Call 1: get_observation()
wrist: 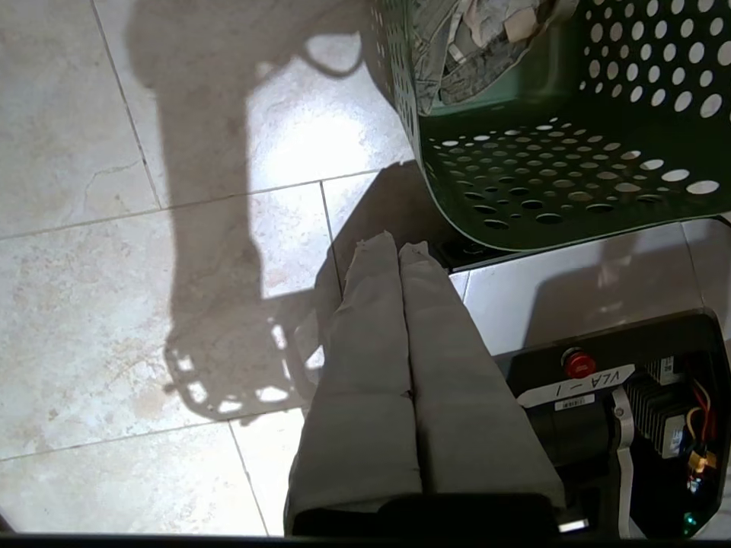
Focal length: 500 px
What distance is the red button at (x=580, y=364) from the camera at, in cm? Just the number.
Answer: 44.5
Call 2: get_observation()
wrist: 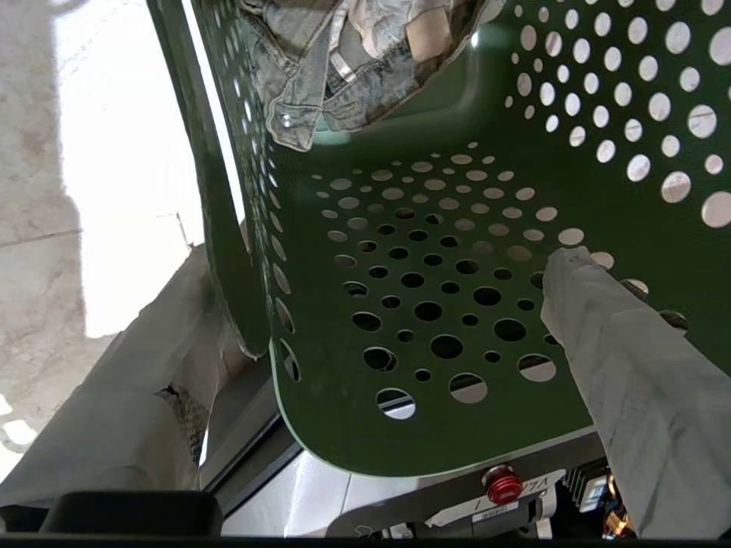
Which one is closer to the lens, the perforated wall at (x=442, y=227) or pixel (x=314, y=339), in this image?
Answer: pixel (x=314, y=339)
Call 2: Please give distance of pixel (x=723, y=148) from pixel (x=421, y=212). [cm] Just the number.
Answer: 16.9
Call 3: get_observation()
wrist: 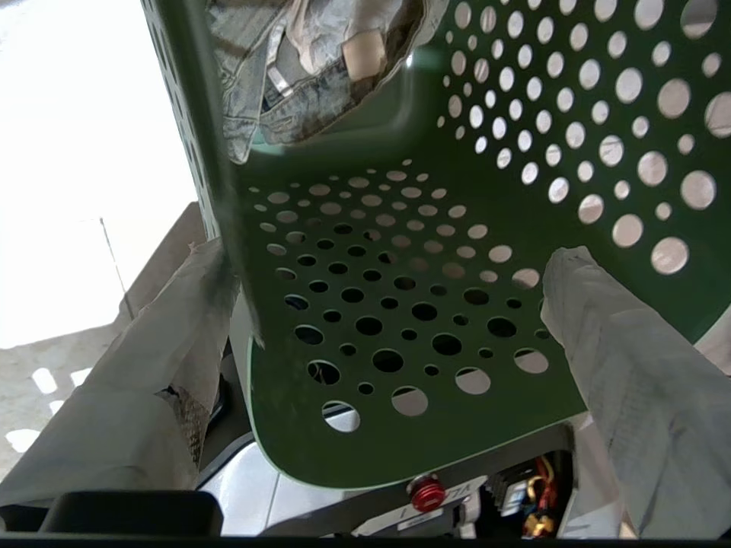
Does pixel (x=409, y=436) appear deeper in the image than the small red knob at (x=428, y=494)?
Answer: No
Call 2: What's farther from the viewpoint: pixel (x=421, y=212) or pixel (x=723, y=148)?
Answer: pixel (x=421, y=212)
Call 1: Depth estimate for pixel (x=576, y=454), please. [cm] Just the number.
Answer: 55.5
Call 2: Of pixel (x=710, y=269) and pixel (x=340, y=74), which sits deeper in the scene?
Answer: pixel (x=340, y=74)
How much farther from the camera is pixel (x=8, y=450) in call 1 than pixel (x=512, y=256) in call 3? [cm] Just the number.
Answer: 46.0
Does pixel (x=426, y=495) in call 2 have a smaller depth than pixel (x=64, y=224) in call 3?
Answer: Yes
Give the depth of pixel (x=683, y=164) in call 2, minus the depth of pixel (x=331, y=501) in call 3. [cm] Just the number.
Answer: -9.6
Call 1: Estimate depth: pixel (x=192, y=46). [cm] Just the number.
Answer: 57.1
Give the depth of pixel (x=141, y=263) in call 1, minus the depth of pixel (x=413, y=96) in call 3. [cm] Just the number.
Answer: 26.0
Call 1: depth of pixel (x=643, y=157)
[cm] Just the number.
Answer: 42.7
